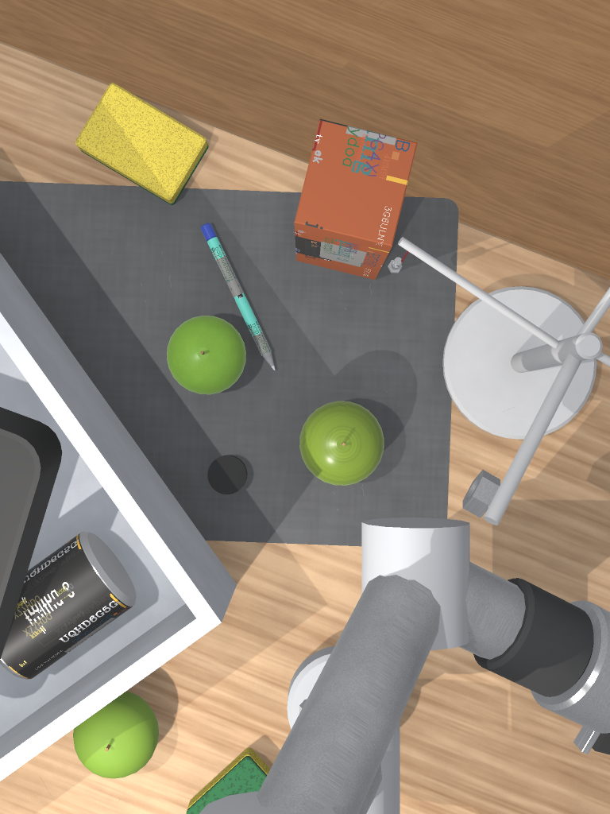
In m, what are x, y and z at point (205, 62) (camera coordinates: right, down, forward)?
(-0.160, -0.553, 1.728)

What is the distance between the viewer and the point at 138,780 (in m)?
0.92

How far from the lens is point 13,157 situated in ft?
3.04

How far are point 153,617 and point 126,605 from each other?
0.06 meters

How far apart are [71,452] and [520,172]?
105.9cm

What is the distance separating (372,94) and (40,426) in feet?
3.63

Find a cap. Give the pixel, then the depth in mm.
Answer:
[227,474], 909 mm

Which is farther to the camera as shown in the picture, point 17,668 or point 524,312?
point 524,312

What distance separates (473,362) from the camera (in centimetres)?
90.9

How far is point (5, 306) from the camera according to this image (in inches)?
30.88

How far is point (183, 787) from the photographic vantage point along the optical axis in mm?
921

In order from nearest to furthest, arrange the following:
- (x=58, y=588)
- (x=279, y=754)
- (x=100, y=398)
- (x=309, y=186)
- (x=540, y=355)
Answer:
(x=279, y=754)
(x=309, y=186)
(x=540, y=355)
(x=58, y=588)
(x=100, y=398)

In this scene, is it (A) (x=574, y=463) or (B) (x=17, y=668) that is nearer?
(B) (x=17, y=668)

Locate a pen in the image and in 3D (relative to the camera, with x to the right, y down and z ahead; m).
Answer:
(237, 293), at (-0.057, -0.096, 0.914)

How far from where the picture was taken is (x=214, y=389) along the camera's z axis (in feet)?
2.89

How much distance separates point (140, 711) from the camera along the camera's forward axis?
0.88m

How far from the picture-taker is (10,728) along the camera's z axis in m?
0.92

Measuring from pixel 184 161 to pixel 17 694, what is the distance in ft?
1.55

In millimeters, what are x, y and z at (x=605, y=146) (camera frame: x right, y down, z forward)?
(483, -418, 1726)
